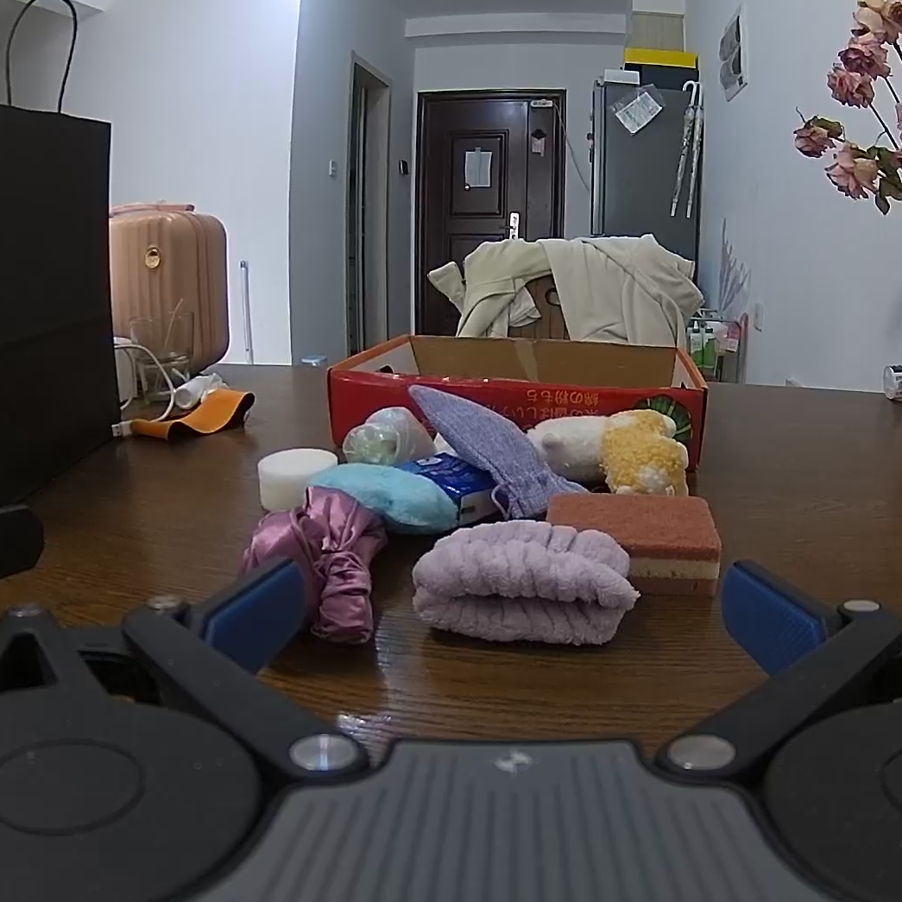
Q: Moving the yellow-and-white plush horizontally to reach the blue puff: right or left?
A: left
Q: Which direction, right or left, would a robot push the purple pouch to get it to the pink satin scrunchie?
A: left
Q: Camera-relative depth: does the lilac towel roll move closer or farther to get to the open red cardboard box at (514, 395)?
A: farther
